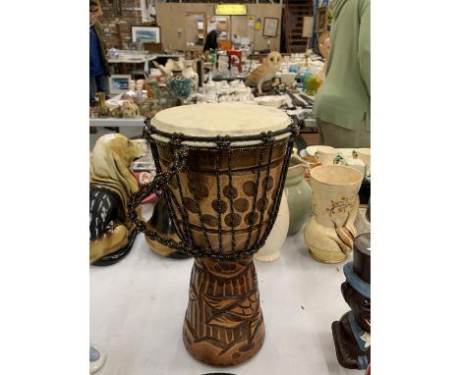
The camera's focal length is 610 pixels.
<question>Measure how far pixel x=185, y=188 and the patterned ceramic vase located at x=332, y=212 are from each other.</question>
<answer>0.364 m</answer>
<question>Is the patterned ceramic vase located at x=332, y=212 nearer than 1.5 m to the camera or not? Yes or no?</question>
<answer>Yes</answer>
<question>What is the depth value of the drum head located at x=220, y=120?</question>
<answer>0.888 m</answer>
